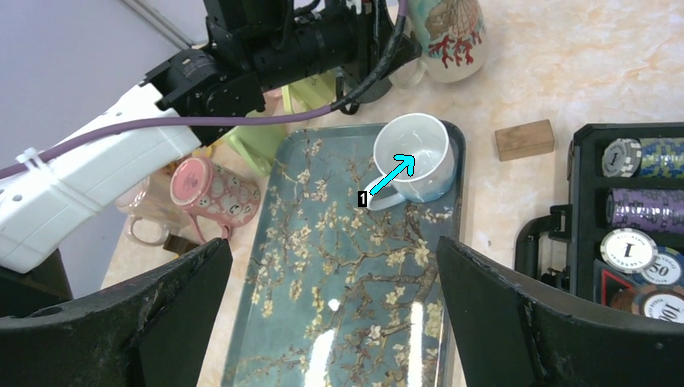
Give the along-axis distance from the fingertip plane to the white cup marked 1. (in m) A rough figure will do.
roughly 0.27 m
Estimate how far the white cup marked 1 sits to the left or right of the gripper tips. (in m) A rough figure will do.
0.10 m to the right
